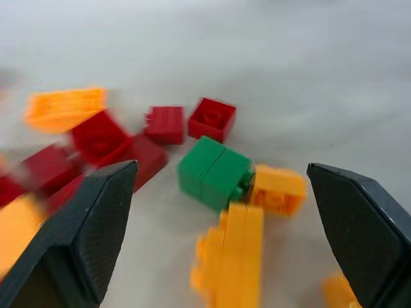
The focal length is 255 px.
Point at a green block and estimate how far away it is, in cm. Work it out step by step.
Position in the image: (213, 170)
Edges: (205, 203), (248, 158)
Apparent span = sqrt((248 - 205)**2 + (203 - 158)**2) = 62 px
Actual span ~ 4.2 cm
Depth = focal length * actual span / apparent span = 255 * 4.2 / 62 = 17.3 cm
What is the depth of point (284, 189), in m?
0.15
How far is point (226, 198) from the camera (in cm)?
15.0
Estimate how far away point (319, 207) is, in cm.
9.5
